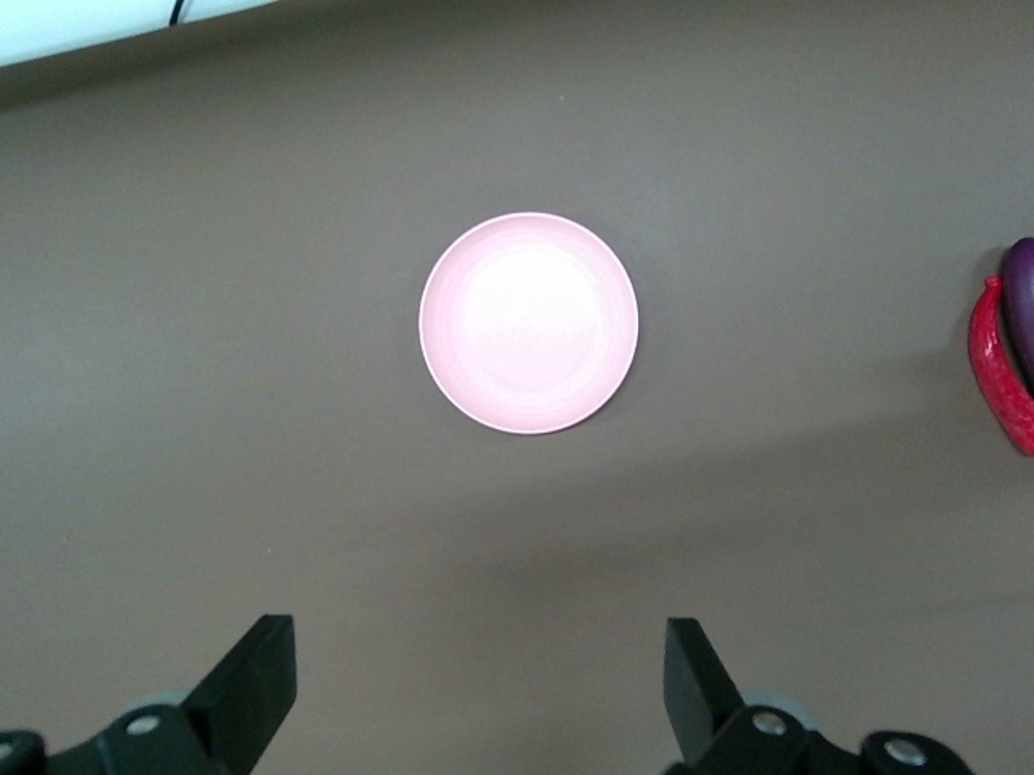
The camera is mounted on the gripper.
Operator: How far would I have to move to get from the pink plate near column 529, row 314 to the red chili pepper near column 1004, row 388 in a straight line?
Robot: roughly 41.5 centimeters
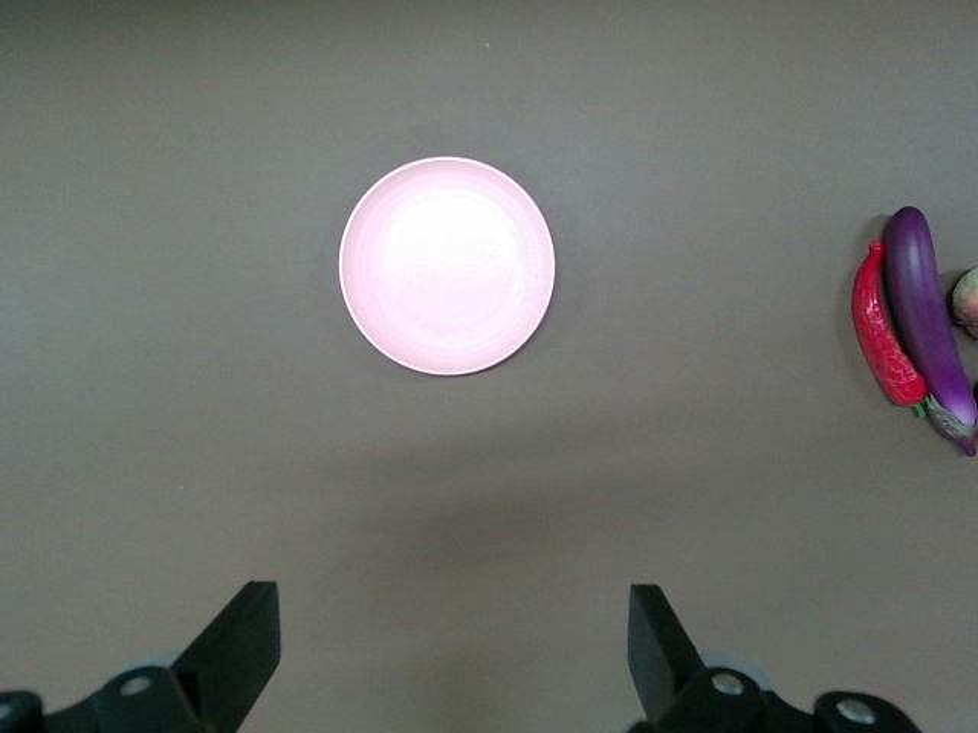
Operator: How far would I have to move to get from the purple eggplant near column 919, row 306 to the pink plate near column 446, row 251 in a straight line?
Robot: roughly 43.9 centimeters
